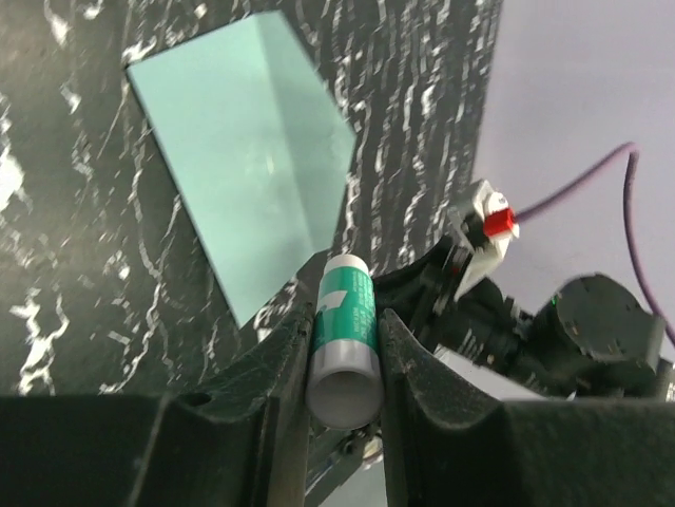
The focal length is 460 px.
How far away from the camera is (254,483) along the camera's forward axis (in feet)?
0.200

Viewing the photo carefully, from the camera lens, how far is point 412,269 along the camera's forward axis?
392mm

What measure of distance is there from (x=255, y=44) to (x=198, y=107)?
6.9 centimetres

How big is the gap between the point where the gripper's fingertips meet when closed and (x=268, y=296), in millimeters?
275

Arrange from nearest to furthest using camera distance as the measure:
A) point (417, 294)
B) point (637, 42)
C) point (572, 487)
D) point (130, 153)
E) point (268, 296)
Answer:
point (572, 487), point (130, 153), point (417, 294), point (268, 296), point (637, 42)

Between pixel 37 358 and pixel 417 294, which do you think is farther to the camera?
pixel 417 294

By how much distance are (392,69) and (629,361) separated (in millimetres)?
373

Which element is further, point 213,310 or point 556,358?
point 213,310

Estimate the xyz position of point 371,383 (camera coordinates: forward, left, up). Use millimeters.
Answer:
(110, -8, -32)

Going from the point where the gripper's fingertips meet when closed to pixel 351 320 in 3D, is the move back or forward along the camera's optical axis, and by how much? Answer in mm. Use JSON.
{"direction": "back", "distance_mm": 21}

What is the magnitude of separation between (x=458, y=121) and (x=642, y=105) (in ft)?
0.936

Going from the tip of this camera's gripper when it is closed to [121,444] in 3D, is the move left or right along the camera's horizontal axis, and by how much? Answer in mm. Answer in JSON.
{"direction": "left", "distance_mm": 18}

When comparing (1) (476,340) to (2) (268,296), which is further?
(2) (268,296)

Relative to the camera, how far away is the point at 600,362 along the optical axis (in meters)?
0.279

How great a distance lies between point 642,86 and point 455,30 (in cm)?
31.9

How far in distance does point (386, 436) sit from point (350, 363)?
2.0 cm

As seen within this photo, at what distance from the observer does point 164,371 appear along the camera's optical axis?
33.9 cm

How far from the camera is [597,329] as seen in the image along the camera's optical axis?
0.274m

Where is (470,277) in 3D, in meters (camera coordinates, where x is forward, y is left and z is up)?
(0.329, -0.097, -0.017)

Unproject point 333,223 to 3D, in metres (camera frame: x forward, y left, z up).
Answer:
(0.445, 0.003, 0.029)

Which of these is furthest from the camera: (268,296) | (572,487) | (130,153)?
(268,296)

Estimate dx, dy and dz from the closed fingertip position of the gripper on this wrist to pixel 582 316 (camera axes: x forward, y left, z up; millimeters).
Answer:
(129, -151, -20)

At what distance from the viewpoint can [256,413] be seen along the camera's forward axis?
63mm

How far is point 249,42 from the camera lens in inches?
12.98

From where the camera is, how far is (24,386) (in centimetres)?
25.9

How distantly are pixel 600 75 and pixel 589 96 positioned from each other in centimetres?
3.4

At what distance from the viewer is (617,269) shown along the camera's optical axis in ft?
2.455
